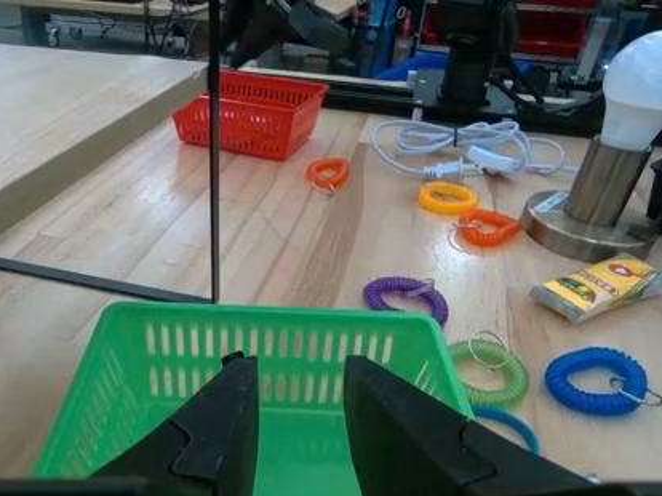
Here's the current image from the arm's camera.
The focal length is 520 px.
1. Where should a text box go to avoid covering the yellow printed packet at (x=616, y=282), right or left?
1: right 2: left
2
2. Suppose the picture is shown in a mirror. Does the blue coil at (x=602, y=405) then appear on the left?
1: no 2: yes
2
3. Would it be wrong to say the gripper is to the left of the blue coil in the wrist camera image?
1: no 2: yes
1
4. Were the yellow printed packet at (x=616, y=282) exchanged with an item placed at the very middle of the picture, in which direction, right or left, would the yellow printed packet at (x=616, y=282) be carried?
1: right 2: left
2
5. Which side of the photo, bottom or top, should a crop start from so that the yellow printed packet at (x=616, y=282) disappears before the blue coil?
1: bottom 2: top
2
